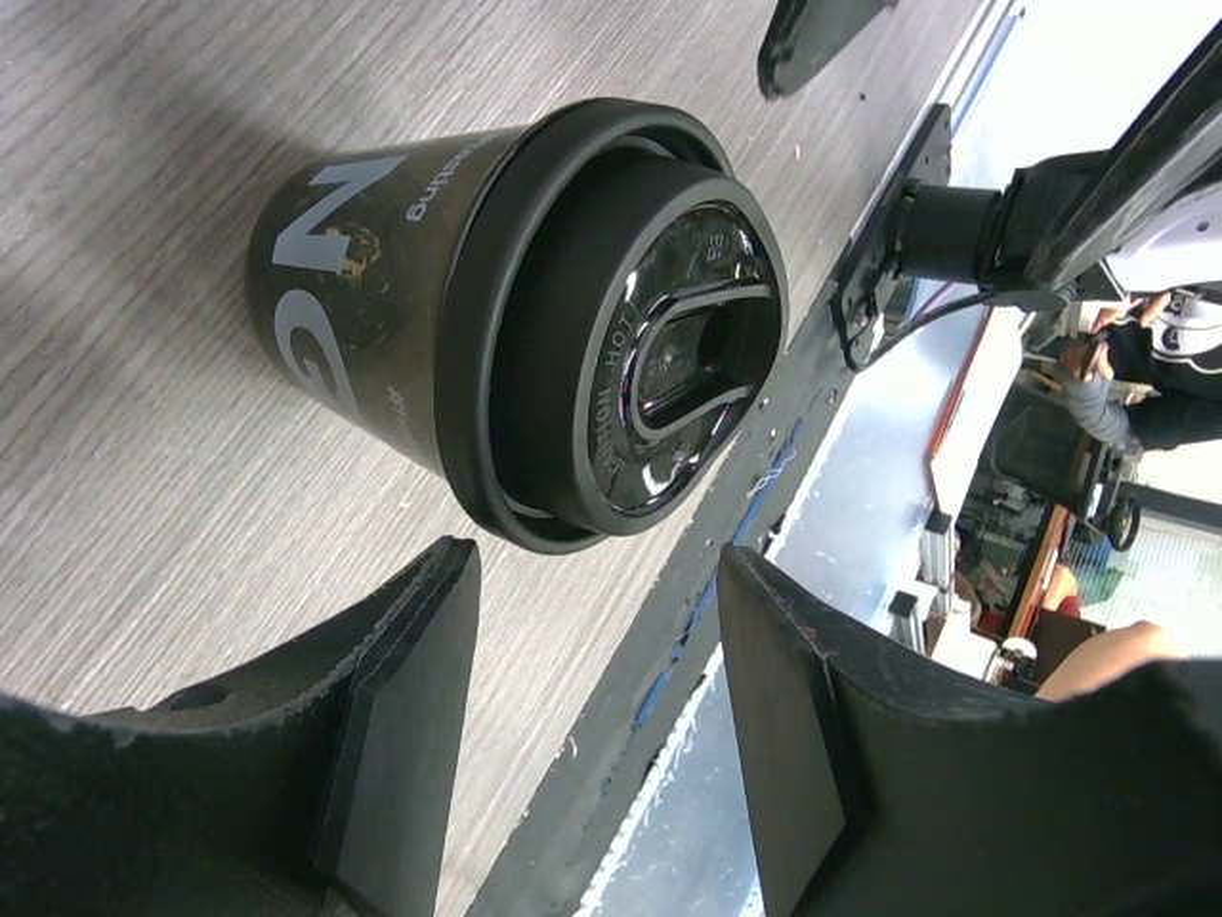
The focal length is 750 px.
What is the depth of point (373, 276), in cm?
13.6
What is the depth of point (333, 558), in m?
0.227
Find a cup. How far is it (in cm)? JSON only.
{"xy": [497, 316], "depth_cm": 11.8}
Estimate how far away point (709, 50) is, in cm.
31.0
